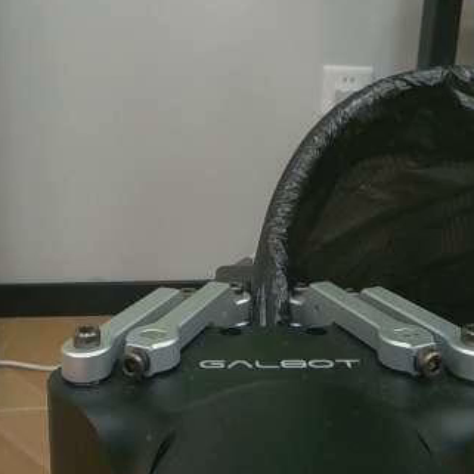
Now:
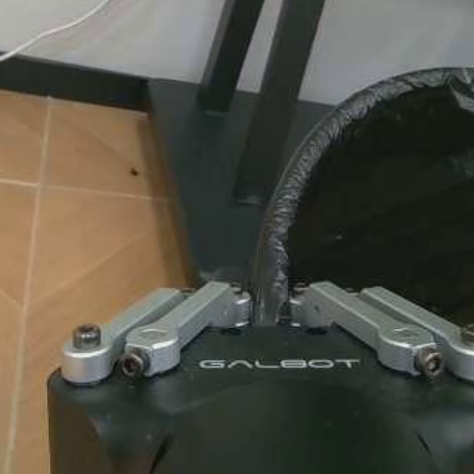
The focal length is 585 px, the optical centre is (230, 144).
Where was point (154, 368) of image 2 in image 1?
moved
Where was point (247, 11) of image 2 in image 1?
hidden
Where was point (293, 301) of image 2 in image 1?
on the gripper
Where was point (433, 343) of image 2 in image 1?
moved
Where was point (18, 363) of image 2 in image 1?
out of view
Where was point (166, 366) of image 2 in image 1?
moved
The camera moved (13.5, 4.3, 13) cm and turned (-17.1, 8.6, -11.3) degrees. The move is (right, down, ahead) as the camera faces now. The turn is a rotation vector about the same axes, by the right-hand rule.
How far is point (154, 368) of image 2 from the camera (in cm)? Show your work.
Same point in image 1: it moved, so can't triangulate
Estimated depth ≈ 13.2 cm
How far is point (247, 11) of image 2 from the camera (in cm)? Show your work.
Same point in image 1: hidden, so can't triangulate
Estimated depth ≈ 76.1 cm
